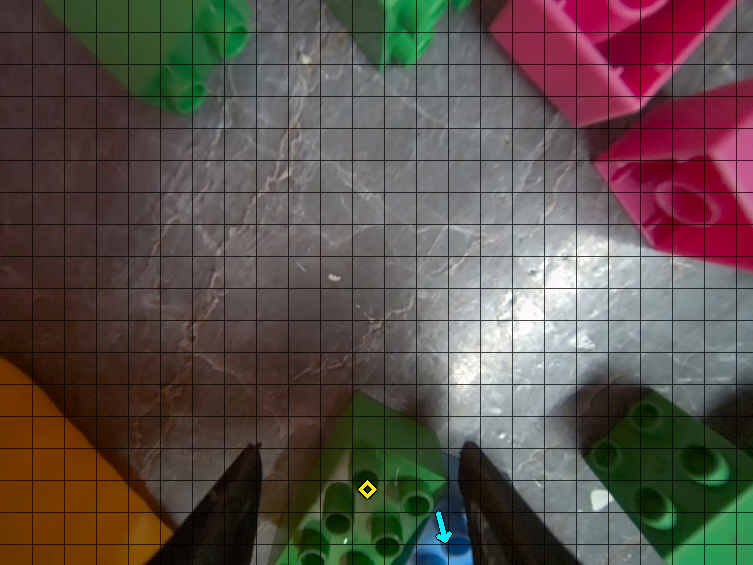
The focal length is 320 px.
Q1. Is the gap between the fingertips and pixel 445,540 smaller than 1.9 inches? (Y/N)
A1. Y.

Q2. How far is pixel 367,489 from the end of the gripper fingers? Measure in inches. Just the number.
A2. 0.4

